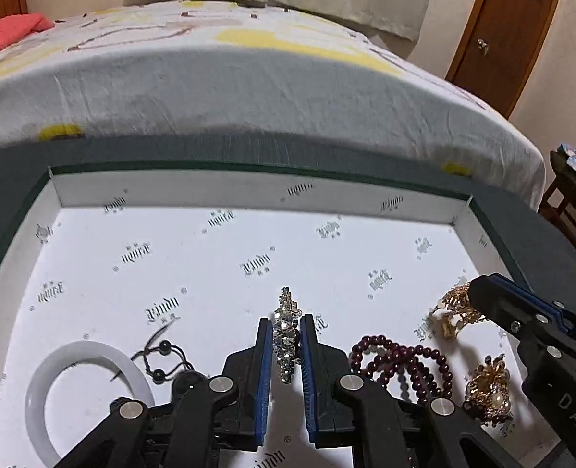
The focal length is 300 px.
Between the surface at (202,98) and the surface at (66,157), the one that lies farther from the camera is the surface at (202,98).
The depth of the surface at (393,21) is 1321 millimetres.
Looking at the surface at (383,301) and the surface at (204,8), the one further back is the surface at (204,8).
In the real scene, the surface at (83,392) and the surface at (202,98) are separated by 308 millimetres, point to point.
From the lens, the surface at (377,369) is about 130 millimetres away.
The segment joining the surface at (383,301) and the surface at (377,369) has a length of 48 millimetres.
